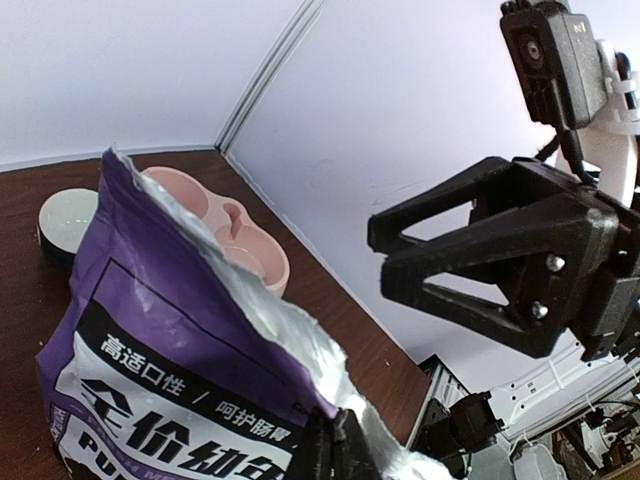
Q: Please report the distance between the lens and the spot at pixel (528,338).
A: ~112 mm
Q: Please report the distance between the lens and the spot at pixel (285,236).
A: ~673 mm
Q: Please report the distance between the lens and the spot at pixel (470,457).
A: ~515 mm
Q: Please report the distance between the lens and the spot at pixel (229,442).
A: ~107 mm
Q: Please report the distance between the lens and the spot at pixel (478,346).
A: ~649 mm
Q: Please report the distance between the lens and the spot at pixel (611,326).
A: ~99 mm
